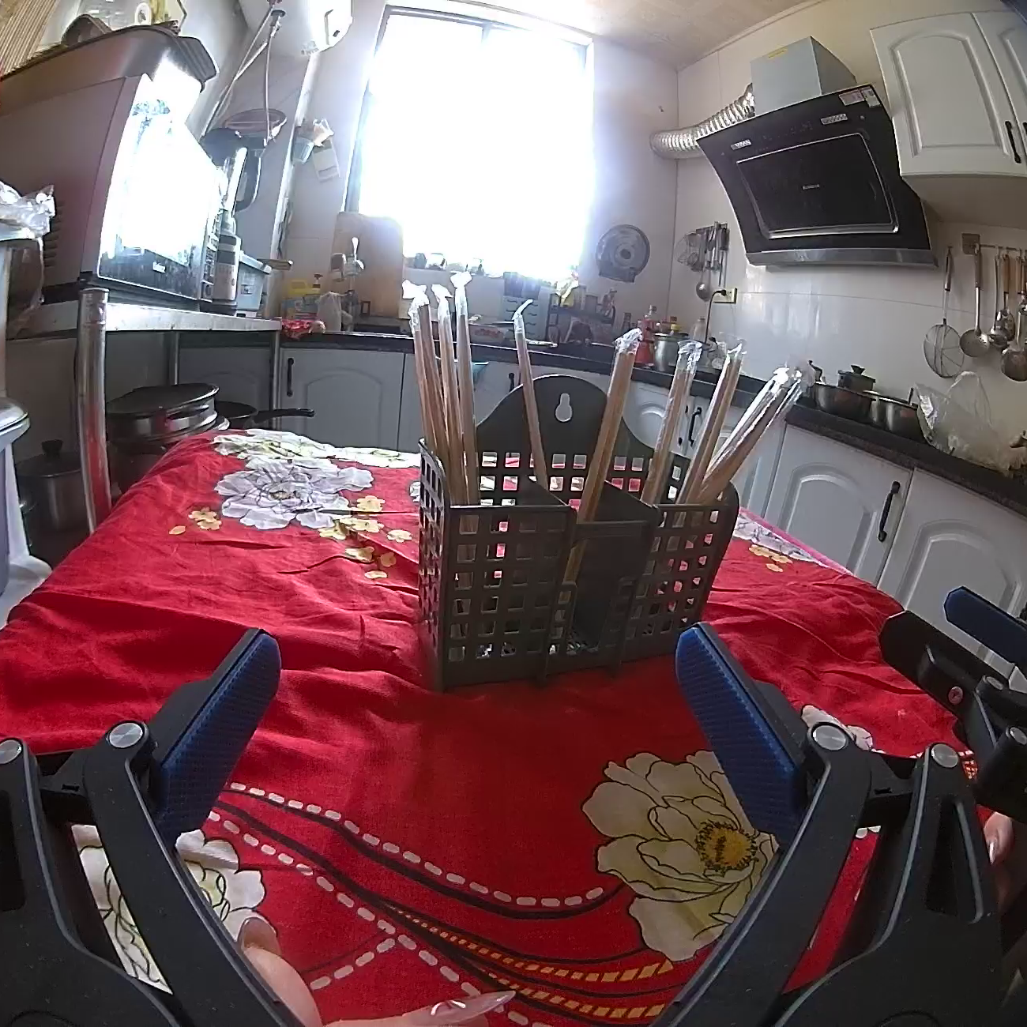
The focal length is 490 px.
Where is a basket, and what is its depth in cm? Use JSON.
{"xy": [500, 615], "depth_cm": 23.7}
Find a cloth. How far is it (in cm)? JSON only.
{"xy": [557, 843], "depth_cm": 15.3}
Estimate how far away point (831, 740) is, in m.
0.060
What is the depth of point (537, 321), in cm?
211.6
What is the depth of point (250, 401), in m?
1.442
